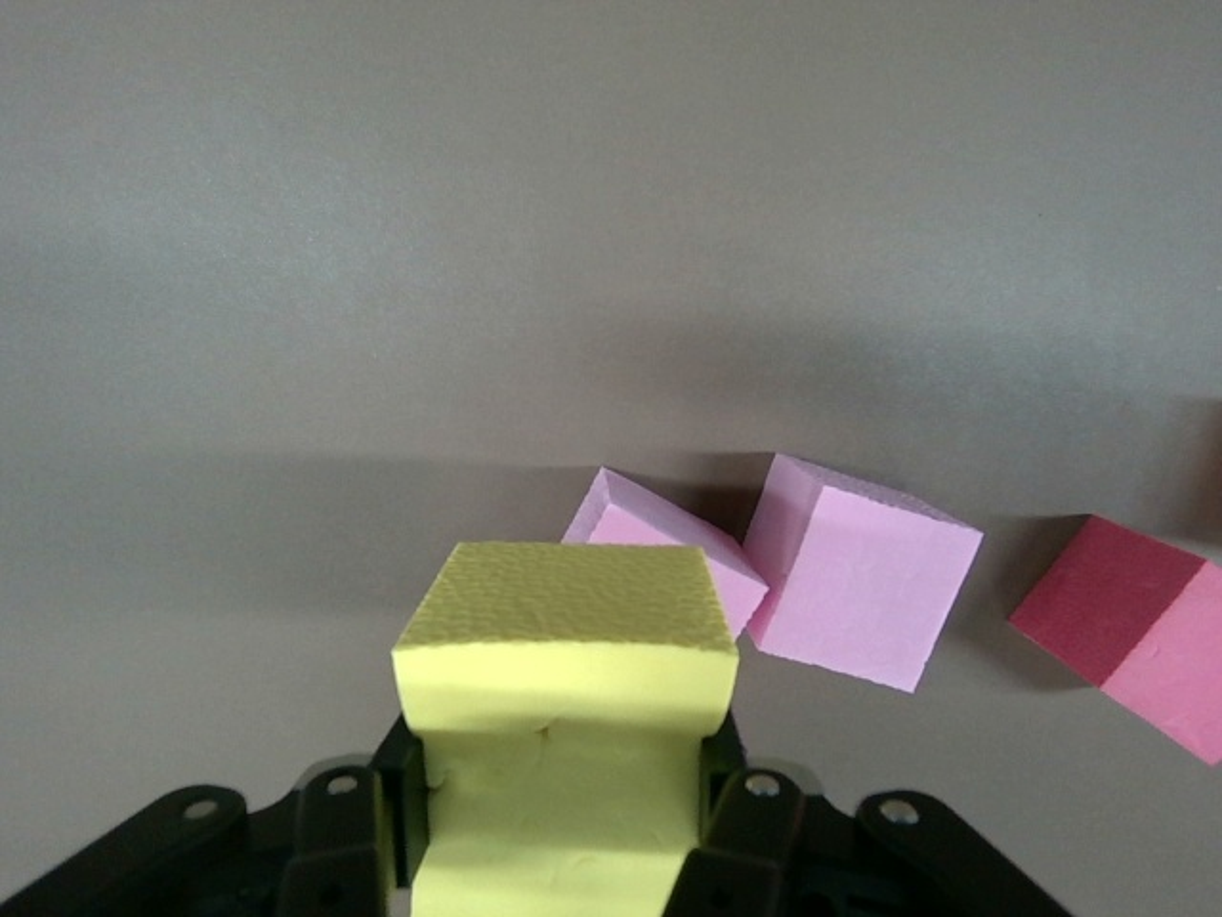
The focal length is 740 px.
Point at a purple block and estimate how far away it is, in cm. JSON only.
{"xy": [863, 564], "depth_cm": 25.2}
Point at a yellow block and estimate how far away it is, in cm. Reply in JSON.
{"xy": [566, 669], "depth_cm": 12.6}
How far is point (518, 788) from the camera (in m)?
0.13
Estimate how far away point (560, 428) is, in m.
0.30
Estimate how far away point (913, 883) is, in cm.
9.5
